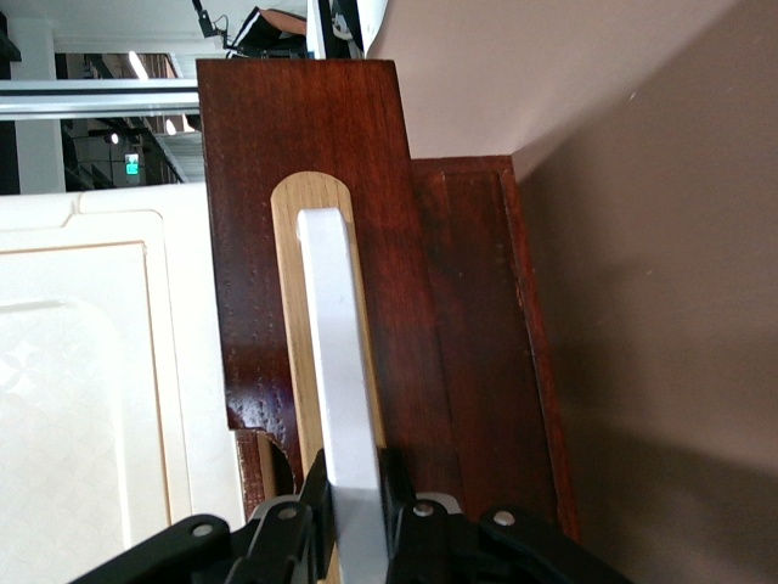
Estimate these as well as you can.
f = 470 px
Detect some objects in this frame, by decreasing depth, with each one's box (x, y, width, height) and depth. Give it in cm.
- dark brown wooden cabinet: [198, 60, 379, 477], 30.1 cm
- white cabinet door: [0, 185, 242, 398], 26.6 cm

